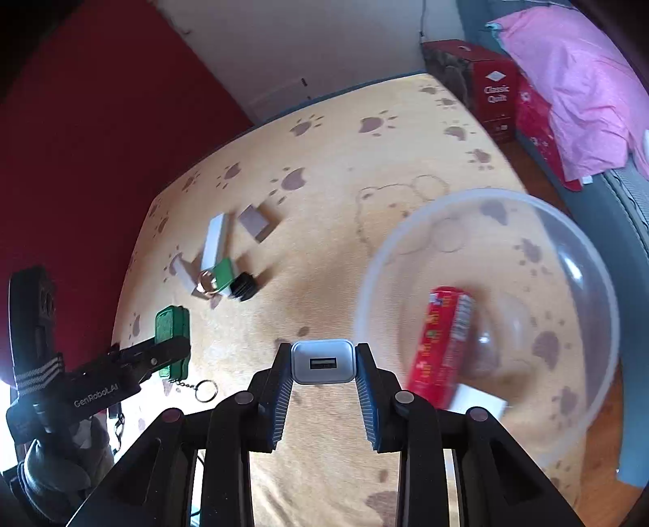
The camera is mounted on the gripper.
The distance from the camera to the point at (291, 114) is 41.3 cm.
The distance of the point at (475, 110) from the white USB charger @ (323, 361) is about 134.8 cm.
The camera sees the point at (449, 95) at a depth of 27.7 cm.
